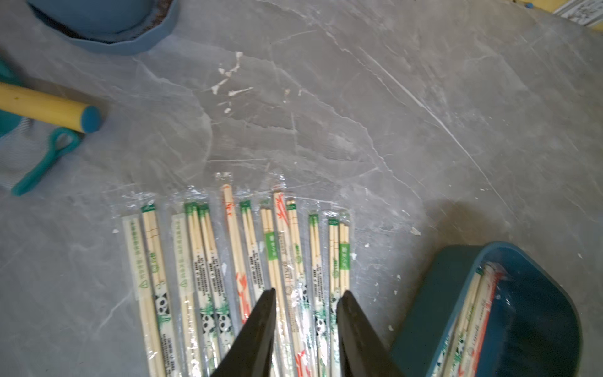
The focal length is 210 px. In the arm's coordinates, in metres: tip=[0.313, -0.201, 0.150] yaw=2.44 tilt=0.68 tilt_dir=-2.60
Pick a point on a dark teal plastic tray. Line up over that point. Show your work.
Dark teal plastic tray: pixel (532, 339)
Spot straight below the gripper: (271, 256)
Gap right in the image: about 0.317 m
Gap up in the image: about -0.101 m
Image right, in the arm's axes = (cos(yaw), sin(yaw)) = (cos(2.44), sin(2.44)) = (-0.764, 0.645)
Image up, in the arm's axes = (-sin(yaw), cos(yaw)) = (-0.645, -0.764)
Move = gap right * image right + gap up * image up = 0.317 * (-0.764, 0.645) + (-0.101) * (-0.645, -0.764) = (-0.177, 0.282) m
Target = tip + move = (0.313, -0.201) + (-0.177, 0.282) = (0.136, 0.081) m
Distance to move = sqrt((-0.177)^2 + 0.282^2) = 0.333 m
Already lined up (within 0.02 m)? 0.333 >= 0.02, so no
